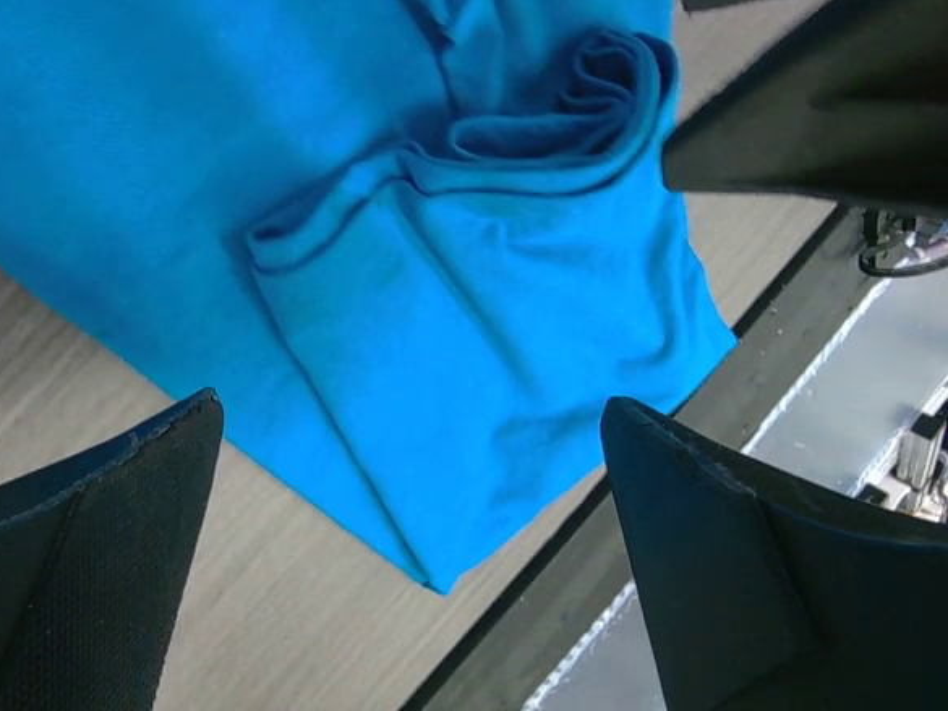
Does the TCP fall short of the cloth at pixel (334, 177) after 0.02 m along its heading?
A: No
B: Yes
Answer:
B
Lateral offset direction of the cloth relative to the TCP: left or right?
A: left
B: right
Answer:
A
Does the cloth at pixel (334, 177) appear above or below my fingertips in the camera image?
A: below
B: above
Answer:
B
